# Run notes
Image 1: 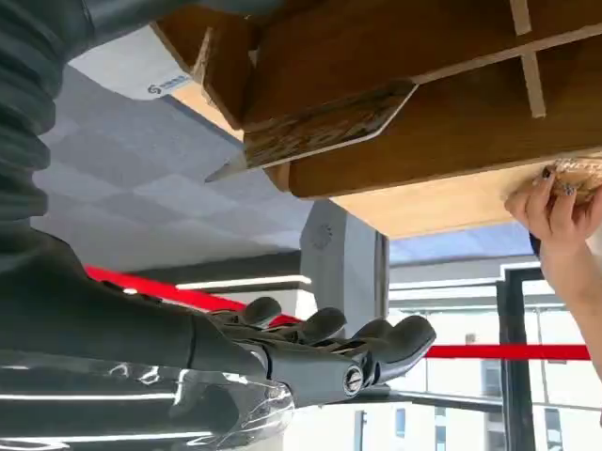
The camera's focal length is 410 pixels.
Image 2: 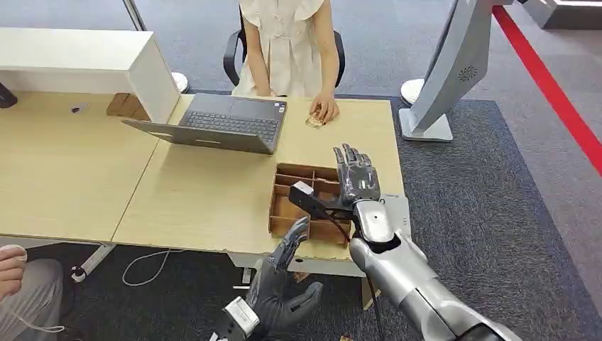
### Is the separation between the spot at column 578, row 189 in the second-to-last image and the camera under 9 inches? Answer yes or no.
no

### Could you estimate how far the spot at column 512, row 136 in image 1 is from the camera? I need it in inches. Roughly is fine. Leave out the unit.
5

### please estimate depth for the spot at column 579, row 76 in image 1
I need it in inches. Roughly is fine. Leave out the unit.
5

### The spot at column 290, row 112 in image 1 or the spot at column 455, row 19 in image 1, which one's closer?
spot at column 455, row 19 in image 1

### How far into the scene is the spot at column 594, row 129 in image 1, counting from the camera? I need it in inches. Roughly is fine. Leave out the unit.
5

